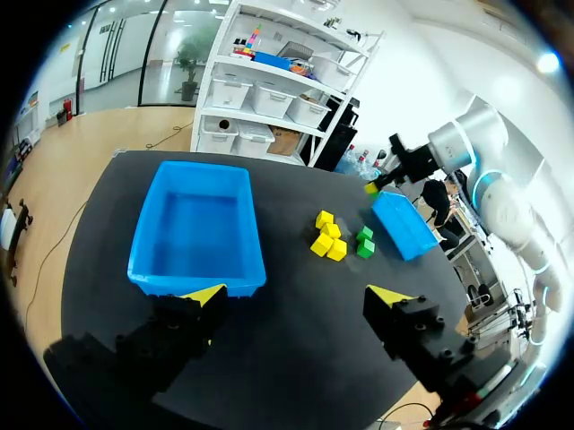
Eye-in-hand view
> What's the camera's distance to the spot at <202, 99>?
99.6cm
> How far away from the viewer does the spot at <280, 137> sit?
159.7cm
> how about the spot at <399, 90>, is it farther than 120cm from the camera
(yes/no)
yes
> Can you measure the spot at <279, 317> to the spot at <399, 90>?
274.4cm
